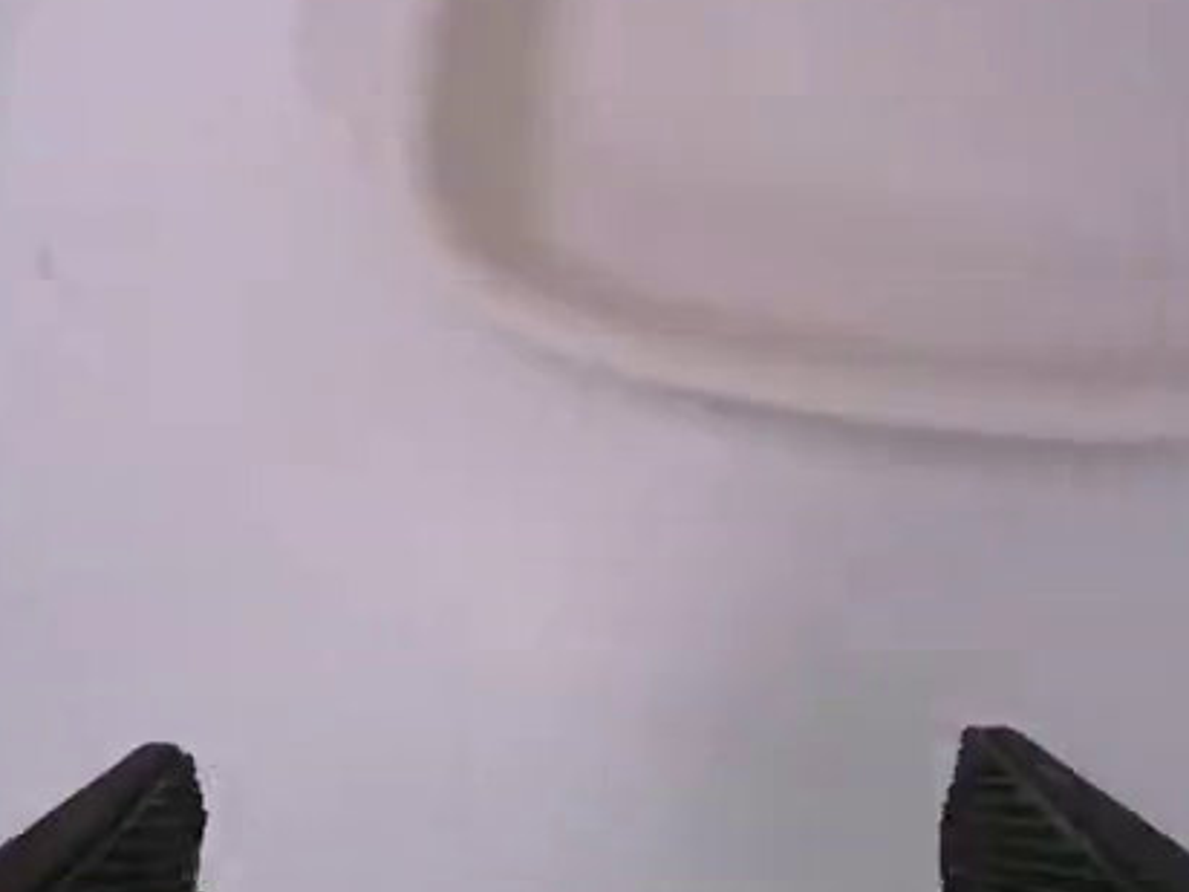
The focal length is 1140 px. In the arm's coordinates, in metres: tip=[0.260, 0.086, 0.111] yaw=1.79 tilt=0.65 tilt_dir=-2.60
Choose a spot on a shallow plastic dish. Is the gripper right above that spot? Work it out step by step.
Shallow plastic dish: pixel (965, 62)
Where the gripper would land: (746, 659)
Error right in the image ≈ 0.051 m
Error up in the image ≈ 0.126 m
Image right, in the arm's axes = (cos(yaw), sin(yaw)) = (cos(1.79), sin(1.79)) = (-0.217, 0.976)
Image up, in the arm's axes = (-sin(yaw), cos(yaw)) = (-0.976, -0.217)
Move = error right × image right + error up × image up = 0.051 × (-0.217, 0.976) + 0.126 × (-0.976, -0.217) = (-0.134, 0.022) m
New position = tip + move = (0.260, 0.086) + (-0.134, 0.022) = (0.126, 0.108) m
Length of the move = √((-0.134)² + 0.022²) = 0.136 m
Lined up (within 0.02 m)? 0.136 ≥ 0.02, so no
